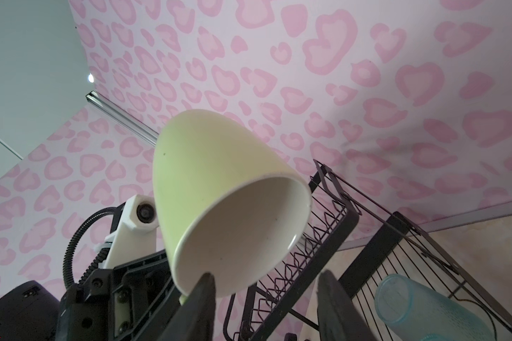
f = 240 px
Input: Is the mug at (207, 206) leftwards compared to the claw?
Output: yes
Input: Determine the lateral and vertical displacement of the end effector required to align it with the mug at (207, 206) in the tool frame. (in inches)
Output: 0.9 in left and 0.8 in up
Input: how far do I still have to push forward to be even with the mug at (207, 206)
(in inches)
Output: 0.8 in
